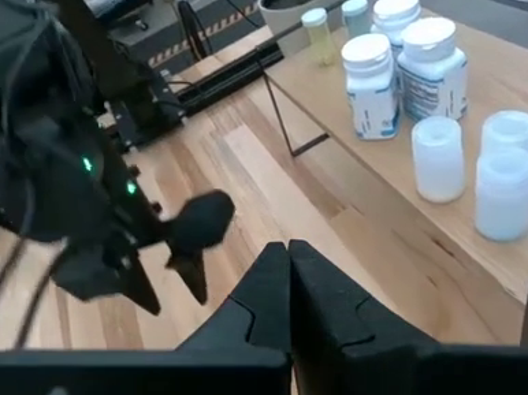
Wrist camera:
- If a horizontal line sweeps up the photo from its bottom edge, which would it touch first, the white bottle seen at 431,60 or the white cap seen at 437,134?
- The white cap
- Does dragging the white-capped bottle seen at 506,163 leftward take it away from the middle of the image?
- No
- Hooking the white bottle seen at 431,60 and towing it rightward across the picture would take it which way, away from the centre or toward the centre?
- Away from the centre
